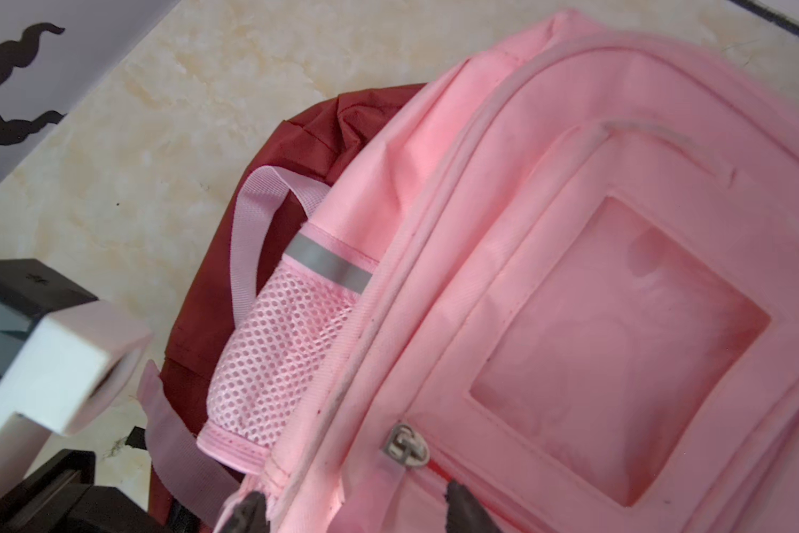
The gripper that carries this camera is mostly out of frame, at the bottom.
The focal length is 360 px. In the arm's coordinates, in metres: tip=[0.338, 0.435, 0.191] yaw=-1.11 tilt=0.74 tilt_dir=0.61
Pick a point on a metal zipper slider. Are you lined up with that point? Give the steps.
Metal zipper slider: at (406, 446)
Going straight down, the gripper lands at: (362, 505)
Offset right in the picture ≈ 0.012 m
Offset up in the picture ≈ 0.014 m
Picture right, in the arm's axes = (cos(yaw), sin(yaw)) = (cos(-1.11), sin(-1.11)) = (0.445, -0.896)
Picture up, in the arm's axes = (-sin(yaw), cos(yaw)) = (0.896, 0.445)
Move = offset right × picture right + offset up × picture up = 0.012 × (0.445, -0.896) + 0.014 × (0.896, 0.445) = (0.018, -0.005) m
Goal = tip + move = (0.338, 0.435) + (0.018, -0.005) = (0.356, 0.430) m
Distance to move = √(0.018² + (-0.005)²) = 0.019 m
Lined up (within 0.02 m)? 0.019 < 0.02, so yes
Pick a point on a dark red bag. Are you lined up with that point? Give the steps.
Dark red bag: at (205, 297)
Going straight down, the gripper lands at: (362, 505)
Offset right in the picture ≈ -0.116 m
Offset up in the picture ≈ 0.090 m
Picture right, in the arm's axes = (cos(yaw), sin(yaw)) = (cos(-1.11), sin(-1.11)) = (0.445, -0.896)
Picture up, in the arm's axes = (-sin(yaw), cos(yaw)) = (0.896, 0.445)
Move = offset right × picture right + offset up × picture up = -0.116 × (0.445, -0.896) + 0.090 × (0.896, 0.445) = (0.029, 0.144) m
Goal = tip + move = (0.338, 0.435) + (0.029, 0.144) = (0.367, 0.579) m
Distance to move = √(0.029² + 0.144²) = 0.147 m
Lined up (within 0.02 m)? 0.147 ≥ 0.02, so no
